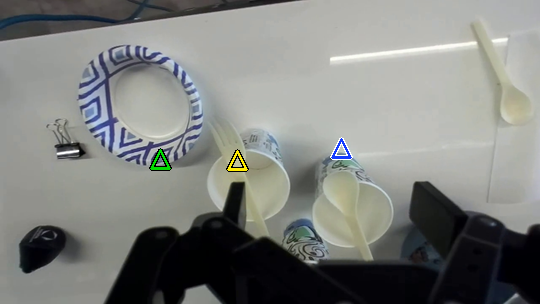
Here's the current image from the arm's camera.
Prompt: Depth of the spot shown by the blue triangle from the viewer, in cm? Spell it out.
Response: Forty-three centimetres

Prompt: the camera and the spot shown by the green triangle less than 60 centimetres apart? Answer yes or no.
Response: Yes

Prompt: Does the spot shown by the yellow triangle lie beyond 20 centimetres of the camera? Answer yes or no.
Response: Yes

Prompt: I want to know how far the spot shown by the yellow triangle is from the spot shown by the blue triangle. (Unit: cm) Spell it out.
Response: Eighteen centimetres

